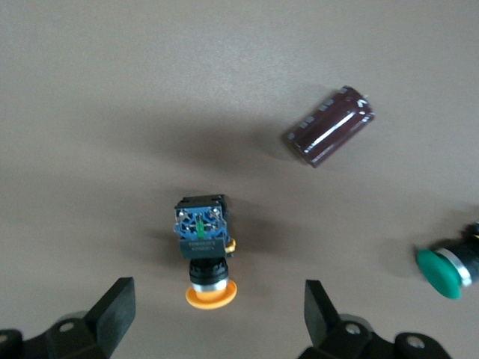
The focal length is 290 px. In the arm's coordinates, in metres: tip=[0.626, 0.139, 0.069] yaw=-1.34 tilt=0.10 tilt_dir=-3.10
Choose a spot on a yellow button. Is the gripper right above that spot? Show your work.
Yellow button: at (203, 250)
Going straight down, the gripper lands at: (226, 252)
Offset right in the picture ≈ -0.016 m
Offset up in the picture ≈ 0.003 m
Picture right, in the arm's axes = (cos(yaw), sin(yaw)) = (cos(-1.34), sin(-1.34)) = (0.229, -0.973)
Picture up, in the arm's axes = (-sin(yaw), cos(yaw)) = (0.973, 0.229)
Move = offset right * picture right + offset up * picture up = -0.016 * (0.229, -0.973) + 0.003 * (0.973, 0.229) = (-0.001, 0.016) m
New position = tip + move = (0.626, 0.139) + (-0.001, 0.016) = (0.625, 0.155) m
Length of the move = sqrt((-0.001)^2 + 0.016^2) = 0.016 m
Lined up (within 0.02 m)? 0.016 < 0.02, so yes
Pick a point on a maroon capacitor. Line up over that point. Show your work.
Maroon capacitor: at (330, 127)
Going straight down, the gripper lands at: (226, 252)
Offset right in the picture ≈ 0.069 m
Offset up in the picture ≈ 0.087 m
Picture right, in the arm's axes = (cos(yaw), sin(yaw)) = (cos(-1.34), sin(-1.34)) = (0.229, -0.973)
Picture up, in the arm's axes = (-sin(yaw), cos(yaw)) = (0.973, 0.229)
Move = offset right * picture right + offset up * picture up = 0.069 * (0.229, -0.973) + 0.087 * (0.973, 0.229) = (0.100, -0.047) m
New position = tip + move = (0.626, 0.139) + (0.100, -0.047) = (0.726, 0.092) m
Length of the move = sqrt(0.100^2 + (-0.047)^2) = 0.110 m
Lined up already (within 0.02 m)? 0.110 >= 0.02, so no
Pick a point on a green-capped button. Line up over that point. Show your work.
Green-capped button: at (445, 271)
Going straight down, the gripper lands at: (226, 252)
Offset right in the picture ≈ 0.159 m
Offset up in the picture ≈ -0.018 m
Picture right, in the arm's axes = (cos(yaw), sin(yaw)) = (cos(-1.34), sin(-1.34)) = (0.229, -0.973)
Picture up, in the arm's axes = (-sin(yaw), cos(yaw)) = (0.973, 0.229)
Move = offset right * picture right + offset up * picture up = 0.159 * (0.229, -0.973) + (-0.018) * (0.973, 0.229) = (0.019, -0.159) m
New position = tip + move = (0.626, 0.139) + (0.019, -0.159) = (0.645, -0.020) m
Length of the move = sqrt(0.019^2 + (-0.159)^2) = 0.160 m
Lined up already (within 0.02 m)? 0.160 >= 0.02, so no
